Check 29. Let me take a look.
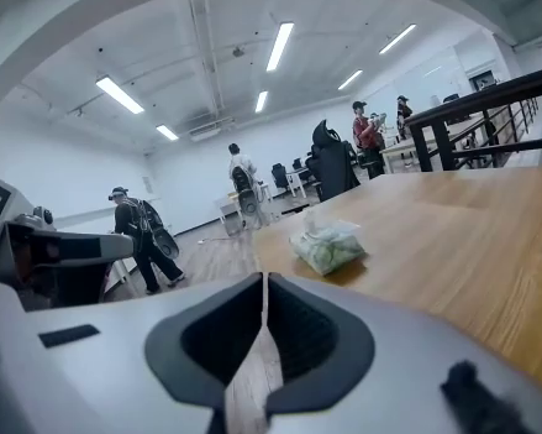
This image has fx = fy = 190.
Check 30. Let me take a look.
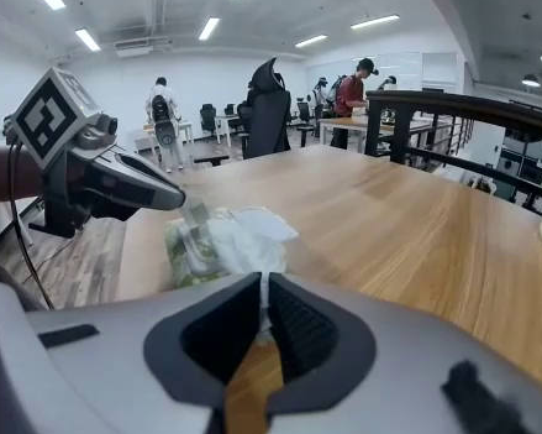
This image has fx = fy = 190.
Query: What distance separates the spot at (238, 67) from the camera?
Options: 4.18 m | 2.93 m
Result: 4.18 m
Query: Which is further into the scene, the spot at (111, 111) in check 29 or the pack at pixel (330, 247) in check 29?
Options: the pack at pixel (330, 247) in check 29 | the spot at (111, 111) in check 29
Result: the spot at (111, 111) in check 29
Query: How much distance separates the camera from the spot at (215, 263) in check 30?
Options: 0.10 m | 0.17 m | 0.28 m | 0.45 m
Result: 0.17 m
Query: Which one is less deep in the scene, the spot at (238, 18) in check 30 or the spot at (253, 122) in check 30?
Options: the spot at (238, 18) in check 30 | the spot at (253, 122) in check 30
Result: the spot at (253, 122) in check 30
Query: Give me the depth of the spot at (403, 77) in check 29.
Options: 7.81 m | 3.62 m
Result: 3.62 m
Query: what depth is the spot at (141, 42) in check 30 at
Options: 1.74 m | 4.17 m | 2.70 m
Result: 2.70 m
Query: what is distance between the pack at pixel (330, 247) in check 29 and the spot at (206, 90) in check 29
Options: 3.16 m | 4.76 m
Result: 4.76 m
